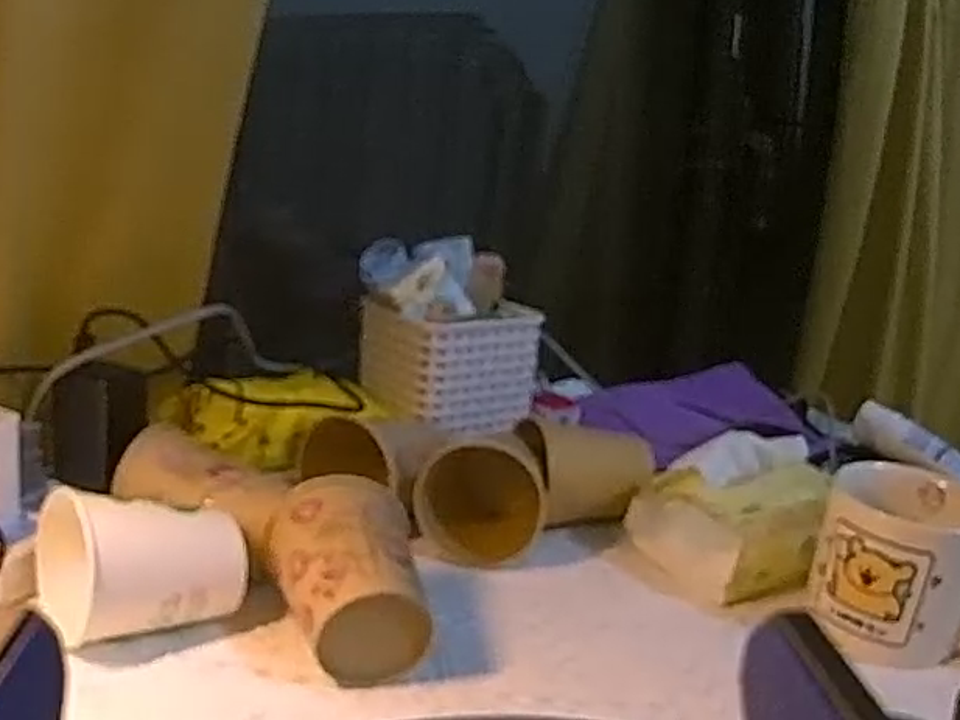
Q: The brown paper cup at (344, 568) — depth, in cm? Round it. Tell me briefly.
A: The z-distance from the camera to the brown paper cup at (344, 568) is 41 cm.
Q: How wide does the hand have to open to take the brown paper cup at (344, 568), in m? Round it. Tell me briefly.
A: The physical width of the brown paper cup at (344, 568) comes out to 0.06 m.
